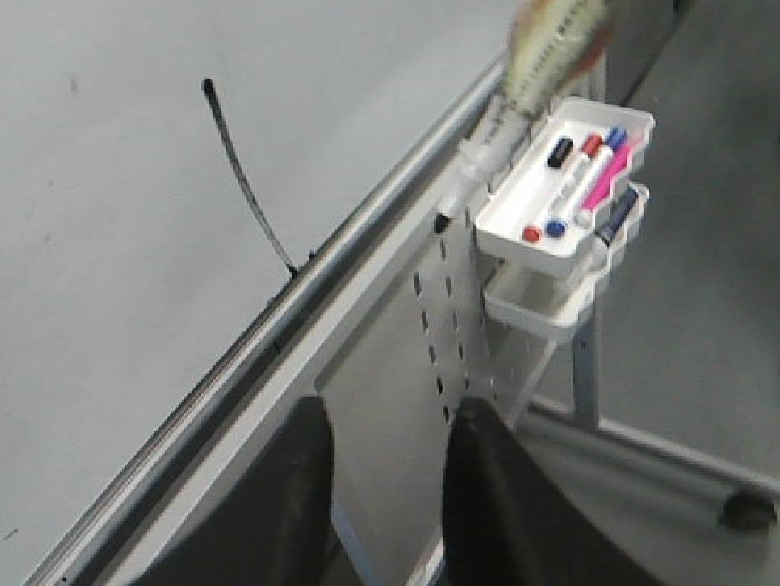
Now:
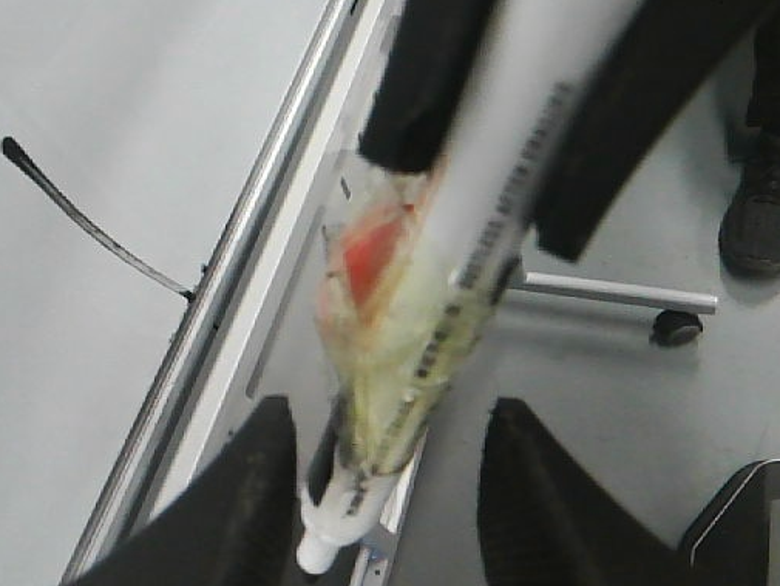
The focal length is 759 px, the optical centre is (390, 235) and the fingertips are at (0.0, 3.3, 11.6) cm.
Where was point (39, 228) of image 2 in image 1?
[207, 159]
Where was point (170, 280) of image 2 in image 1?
[283, 251]
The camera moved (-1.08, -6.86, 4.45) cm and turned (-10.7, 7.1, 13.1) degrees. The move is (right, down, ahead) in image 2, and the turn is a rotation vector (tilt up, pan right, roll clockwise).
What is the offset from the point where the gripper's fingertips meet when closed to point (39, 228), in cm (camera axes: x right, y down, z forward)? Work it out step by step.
In image 1: (207, 159)
Lens distortion: small
Corrected for the turn = (207, 159) rotated by (10.7, -7.1, -13.1) degrees = (66, 65)
Parallax in y = 65 - 228 = -163 px
Pixels from centre = 65 - 235 = -170 px
Depth = (focal length * move down - pixels from centre * move ahead) / parallax = (759 * (-6.86) - (-170) * 4.45) / (-163) = (-5206.74 - (-756.5)) / (-163) = -4450.24 / (-163) = 27.3 cm
Right of the camera = (x - centre x) * depth / focal length = (39 - 390) * 27.3 / 759 = -12.6 cm
Down from the camera = (y - centre y) * depth / focal length = (228 - 235) * 27.3 / 759 = -0.3 cm
From the fingertips = (right, down, depth) - fingertips = (-12.6, -0.3, 27.3) - (0.0, 3.3, 11.6) = (-12.6, -3.6, 15.7) cm
Would the fingertips close on that exact spot? no
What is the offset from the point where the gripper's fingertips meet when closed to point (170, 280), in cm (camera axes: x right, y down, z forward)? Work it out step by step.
In image 1: (283, 251)
Lens distortion: small
Corrected for the turn = (283, 251) rotated by (10.7, -7.1, -13.1) degrees = (174, 144)
Parallax in y = 144 - 280 = -136 px
Pixels from centre = 144 - 235 = -91 px
Depth = (focal length * move down - pixels from centre * move ahead) / parallax = (759 * (-6.86) - (-91) * 4.45) / (-136) = (-5206.74 - (-404.95)) / (-136) = -4801.79 / (-136) = 35.3 cm
Right of the camera = (x - centre x) * depth / focal length = (170 - 390) * 35.3 / 759 = -10.2 cm
Down from the camera = (y - centre y) * depth / focal length = (280 - 235) * 35.3 / 759 = 2.1 cm
From the fingertips = (right, down, depth) - fingertips = (-10.2, 2.1, 35.3) - (0.0, 3.3, 11.6) = (-10.2, -1.2, 23.7) cm
Would the fingertips close on that exact spot? no
